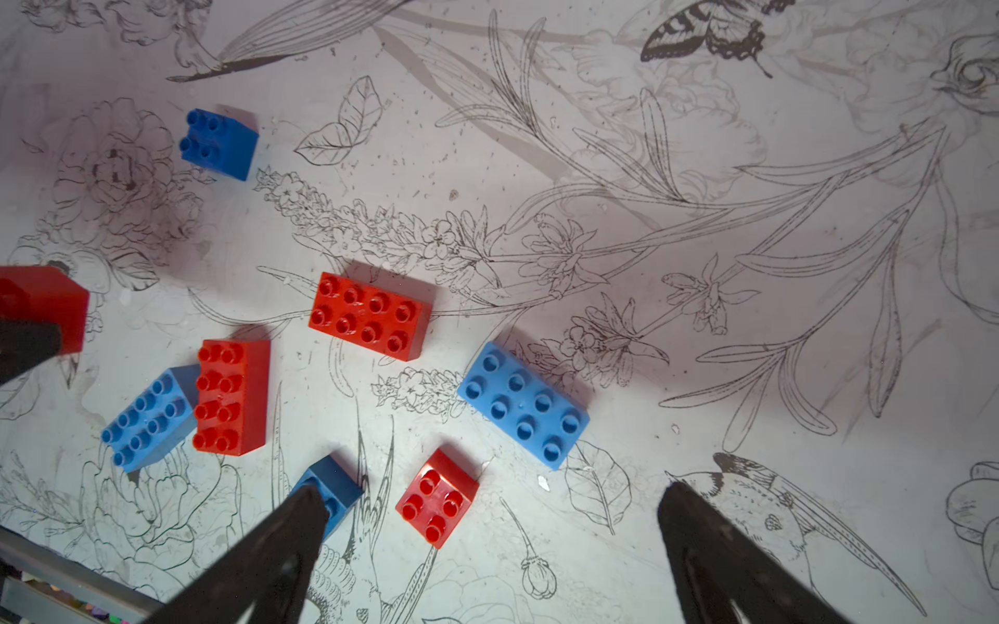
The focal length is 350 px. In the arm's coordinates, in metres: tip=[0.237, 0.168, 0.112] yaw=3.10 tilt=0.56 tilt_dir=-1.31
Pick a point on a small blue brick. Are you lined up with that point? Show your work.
Small blue brick: at (504, 391)
Going straight down, the gripper lands at: (524, 424)
Gap right in the picture ~ -0.011 m
Gap up in the picture ~ 0.016 m
Picture right, in the arm's axes = (cos(yaw), sin(yaw)) = (cos(3.10), sin(3.10)) = (-0.999, 0.042)
Picture up, in the arm's axes = (-sin(yaw), cos(yaw)) = (-0.042, -0.999)
Move = gap right * picture right + gap up * picture up = -0.011 * (-0.999, 0.042) + 0.016 * (-0.042, -0.999) = (0.010, -0.016) m
New position = tip + move = (0.237, 0.168) + (0.010, -0.016) = (0.247, 0.152) m
Length of the move = sqrt(0.010**2 + (-0.016)**2) = 0.019 m
Lined up (within 0.02 m)? 0.019 < 0.02, so yes
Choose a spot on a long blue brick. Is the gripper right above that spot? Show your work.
Long blue brick: at (154, 423)
Going straight down, the gripper lands at: (524, 424)
Gap right in the picture ~ -0.231 m
Gap up in the picture ~ -0.012 m
Picture right, in the arm's axes = (cos(yaw), sin(yaw)) = (cos(3.10), sin(3.10)) = (-0.999, 0.042)
Picture up, in the arm's axes = (-sin(yaw), cos(yaw)) = (-0.042, -0.999)
Move = gap right * picture right + gap up * picture up = -0.231 * (-0.999, 0.042) + (-0.012) * (-0.042, -0.999) = (0.231, 0.002) m
New position = tip + move = (0.237, 0.168) + (0.231, 0.002) = (0.468, 0.170) m
Length of the move = sqrt(0.231**2 + 0.002**2) = 0.231 m
Lined up (within 0.02 m)? 0.231 >= 0.02, so no
